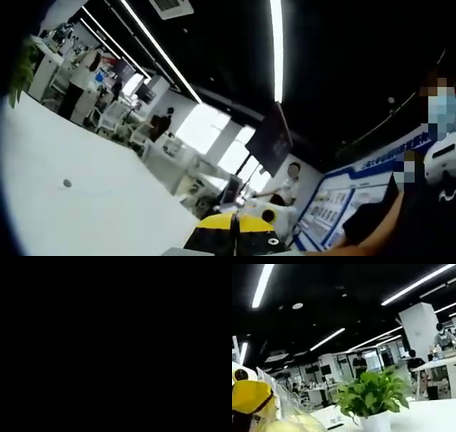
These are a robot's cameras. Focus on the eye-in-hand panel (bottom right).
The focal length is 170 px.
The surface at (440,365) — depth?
2.92 metres
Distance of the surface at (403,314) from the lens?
5.84 metres
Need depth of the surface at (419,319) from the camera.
5.43 metres
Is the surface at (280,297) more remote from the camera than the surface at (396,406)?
Yep
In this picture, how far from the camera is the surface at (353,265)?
2.92 metres
